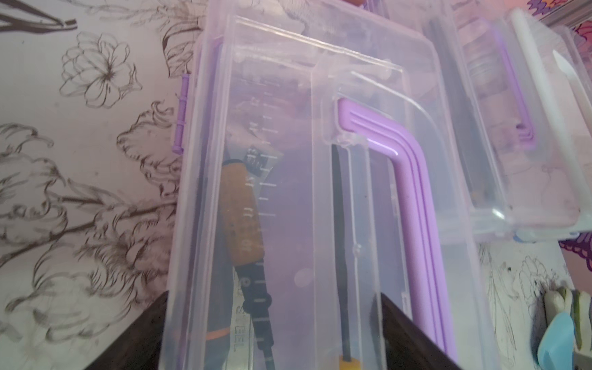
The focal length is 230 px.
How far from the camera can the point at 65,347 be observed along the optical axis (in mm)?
131

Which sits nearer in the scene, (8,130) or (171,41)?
(8,130)

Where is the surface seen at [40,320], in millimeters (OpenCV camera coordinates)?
(-156, 78, 128)

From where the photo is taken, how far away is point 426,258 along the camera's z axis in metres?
0.111

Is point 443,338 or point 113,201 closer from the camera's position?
point 443,338

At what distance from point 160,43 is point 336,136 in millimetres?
195

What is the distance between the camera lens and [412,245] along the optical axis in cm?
11.1

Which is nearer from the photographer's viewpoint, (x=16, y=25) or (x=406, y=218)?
(x=406, y=218)

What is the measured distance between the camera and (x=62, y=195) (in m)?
0.143

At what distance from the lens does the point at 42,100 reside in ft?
0.477

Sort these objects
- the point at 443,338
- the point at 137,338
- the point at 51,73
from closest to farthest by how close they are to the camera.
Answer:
the point at 137,338
the point at 443,338
the point at 51,73

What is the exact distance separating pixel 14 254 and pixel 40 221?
0.021 m

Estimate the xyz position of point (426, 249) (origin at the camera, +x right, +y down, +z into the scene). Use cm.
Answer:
(5.9, 2.7, 11.1)

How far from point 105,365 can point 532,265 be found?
23.28 inches

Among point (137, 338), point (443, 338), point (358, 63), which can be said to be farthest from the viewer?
point (358, 63)

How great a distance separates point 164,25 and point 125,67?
0.057 meters

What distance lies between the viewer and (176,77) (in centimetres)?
19.5

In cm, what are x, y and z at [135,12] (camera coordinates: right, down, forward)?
(-14.6, -14.7, 18.8)

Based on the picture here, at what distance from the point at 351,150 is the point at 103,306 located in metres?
0.183

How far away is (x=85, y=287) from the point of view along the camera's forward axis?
5.55 inches

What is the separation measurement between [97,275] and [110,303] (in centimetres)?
2.0

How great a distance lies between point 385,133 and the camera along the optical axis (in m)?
0.110

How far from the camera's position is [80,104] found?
156 mm
